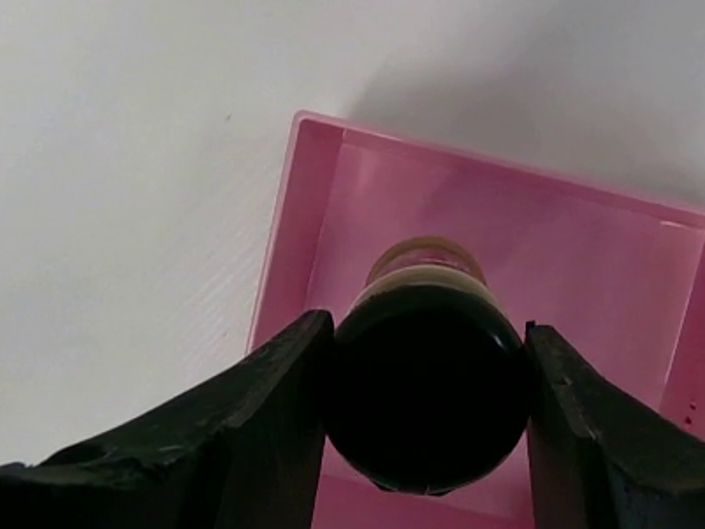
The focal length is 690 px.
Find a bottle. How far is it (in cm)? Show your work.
Pixel: (429, 391)
Opposite edges: (324, 426), (507, 321)
Span in pixels = sqrt((507 - 324)**2 + (426 - 321)**2) = 211 px
Real span ~ 3.8 cm
Distance = focal length * real span / span in pixels = 690 * 3.8 / 211 = 12.4 cm
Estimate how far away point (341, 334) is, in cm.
12.3
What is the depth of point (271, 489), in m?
0.100
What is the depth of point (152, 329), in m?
0.296
